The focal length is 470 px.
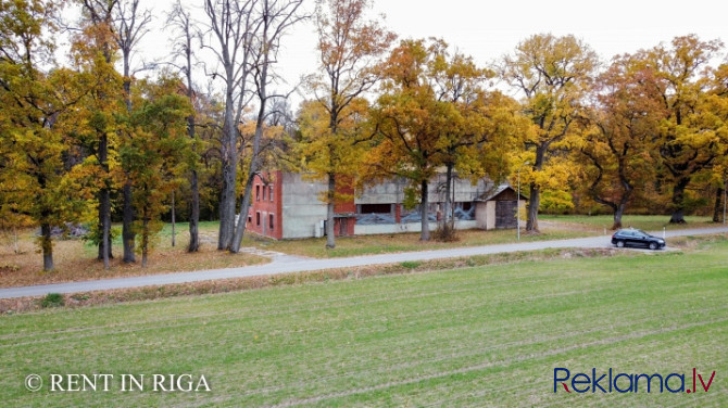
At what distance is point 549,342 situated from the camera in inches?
444

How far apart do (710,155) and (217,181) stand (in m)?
41.7

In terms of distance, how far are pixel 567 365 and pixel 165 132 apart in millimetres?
19426

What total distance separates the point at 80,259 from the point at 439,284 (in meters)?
19.8

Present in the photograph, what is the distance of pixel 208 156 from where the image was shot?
3250 cm

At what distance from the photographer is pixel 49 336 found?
12.1 meters

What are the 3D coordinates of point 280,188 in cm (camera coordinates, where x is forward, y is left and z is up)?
(3509, 617, 117)

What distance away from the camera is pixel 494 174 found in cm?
3262

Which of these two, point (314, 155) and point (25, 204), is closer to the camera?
point (25, 204)

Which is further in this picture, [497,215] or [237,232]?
[497,215]

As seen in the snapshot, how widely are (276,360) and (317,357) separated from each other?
889mm

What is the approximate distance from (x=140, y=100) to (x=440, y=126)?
57.2 ft

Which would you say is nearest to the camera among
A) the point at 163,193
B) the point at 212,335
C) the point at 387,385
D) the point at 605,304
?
the point at 387,385

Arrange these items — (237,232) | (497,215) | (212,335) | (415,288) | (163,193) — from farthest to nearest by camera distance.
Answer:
(497,215) > (237,232) > (163,193) > (415,288) > (212,335)

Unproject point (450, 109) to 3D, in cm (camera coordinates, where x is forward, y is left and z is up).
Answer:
(2947, -538, 593)

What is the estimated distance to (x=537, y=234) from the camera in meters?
36.1

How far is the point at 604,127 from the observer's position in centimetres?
3919

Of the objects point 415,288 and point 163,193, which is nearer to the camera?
point 415,288

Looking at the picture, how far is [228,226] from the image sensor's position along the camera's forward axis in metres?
28.9

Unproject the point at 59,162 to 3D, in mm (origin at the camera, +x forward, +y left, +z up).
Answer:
(20000, 12893, 1770)

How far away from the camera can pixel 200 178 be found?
155 ft

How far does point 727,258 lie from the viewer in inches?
978

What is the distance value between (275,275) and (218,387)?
1117 cm
